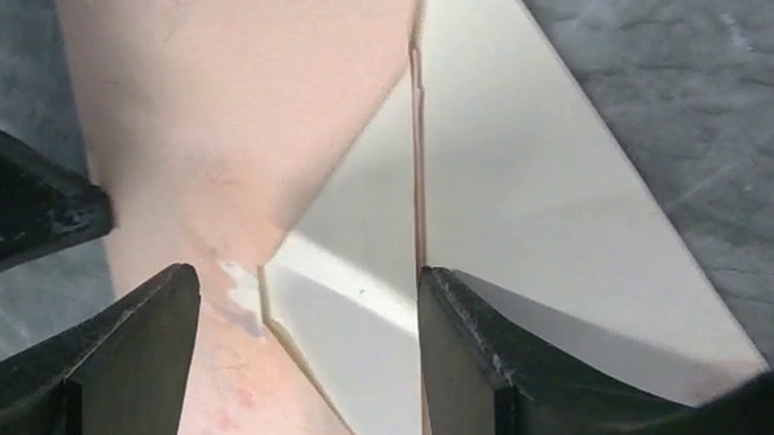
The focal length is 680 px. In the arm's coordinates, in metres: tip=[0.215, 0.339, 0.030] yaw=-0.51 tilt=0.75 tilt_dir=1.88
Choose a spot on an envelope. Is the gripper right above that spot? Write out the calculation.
Envelope: pixel (206, 88)
Spot straight below the gripper: (348, 252)
Error right in the image ≈ -0.042 m
Error up in the image ≈ 0.034 m
Image right, in the arm's axes = (cos(yaw), sin(yaw)) = (cos(-0.51), sin(-0.51)) = (0.873, -0.488)
Image up, in the arm's axes = (-sin(yaw), cos(yaw)) = (0.488, 0.873)
Move = error right × image right + error up × image up = -0.042 × (0.873, -0.488) + 0.034 × (0.488, 0.873) = (-0.020, 0.050) m
Target = tip + move = (0.215, 0.339) + (-0.020, 0.050) = (0.195, 0.389) m
Length of the move = √((-0.020)² + 0.050²) = 0.054 m
Lined up (within 0.02 m)? 0.054 ≥ 0.02, so no
